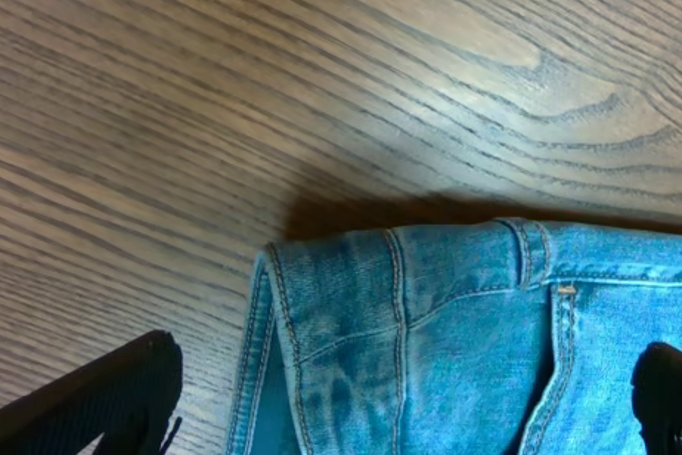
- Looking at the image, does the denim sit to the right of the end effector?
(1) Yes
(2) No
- 1
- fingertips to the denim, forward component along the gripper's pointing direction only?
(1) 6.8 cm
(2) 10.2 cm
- 1
